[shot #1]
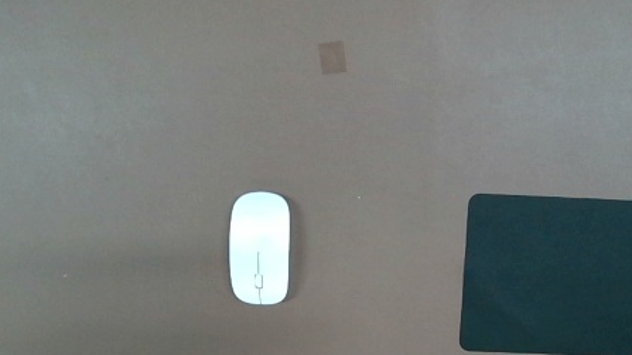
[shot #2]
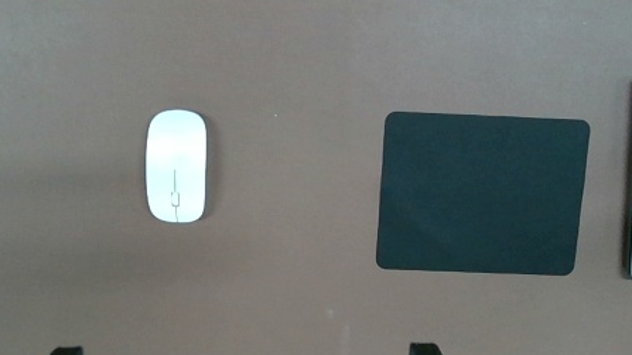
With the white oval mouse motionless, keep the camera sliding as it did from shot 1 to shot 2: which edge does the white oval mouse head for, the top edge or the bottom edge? the top edge
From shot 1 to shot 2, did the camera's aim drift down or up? down
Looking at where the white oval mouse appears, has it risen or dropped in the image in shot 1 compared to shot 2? dropped
